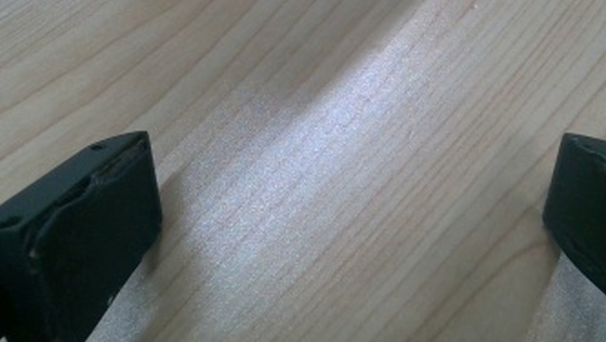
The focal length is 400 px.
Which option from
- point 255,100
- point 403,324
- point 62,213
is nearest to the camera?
point 62,213

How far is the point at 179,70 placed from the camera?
0.12 m

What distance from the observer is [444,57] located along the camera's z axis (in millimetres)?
114

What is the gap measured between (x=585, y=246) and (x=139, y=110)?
112 mm

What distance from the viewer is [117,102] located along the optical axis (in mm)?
112

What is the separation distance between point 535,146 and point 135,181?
0.326 feet

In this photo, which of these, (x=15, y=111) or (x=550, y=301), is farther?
(x=15, y=111)

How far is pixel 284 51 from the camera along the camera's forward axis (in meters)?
0.12

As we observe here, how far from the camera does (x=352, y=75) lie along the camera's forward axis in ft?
0.37

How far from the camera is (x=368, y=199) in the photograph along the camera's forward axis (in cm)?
10.0

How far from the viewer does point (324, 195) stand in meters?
0.10

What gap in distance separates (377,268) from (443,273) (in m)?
0.02

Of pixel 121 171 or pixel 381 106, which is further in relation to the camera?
pixel 381 106

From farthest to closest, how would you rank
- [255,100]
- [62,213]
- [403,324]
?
[255,100] → [403,324] → [62,213]

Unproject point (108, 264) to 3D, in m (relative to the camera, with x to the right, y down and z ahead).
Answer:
(-0.034, 0.016, 0.072)

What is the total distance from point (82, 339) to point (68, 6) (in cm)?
10.5

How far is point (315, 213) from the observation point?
9.9 cm

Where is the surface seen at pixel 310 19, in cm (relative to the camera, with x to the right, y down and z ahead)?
(0.2, -4.7, 12.0)

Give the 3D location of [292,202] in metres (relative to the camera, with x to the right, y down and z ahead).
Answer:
(-0.003, 0.008, 0.101)

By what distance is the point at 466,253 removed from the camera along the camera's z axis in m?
0.09

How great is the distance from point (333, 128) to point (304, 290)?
43mm

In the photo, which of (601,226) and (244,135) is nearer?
(601,226)

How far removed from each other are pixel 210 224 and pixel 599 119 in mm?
110
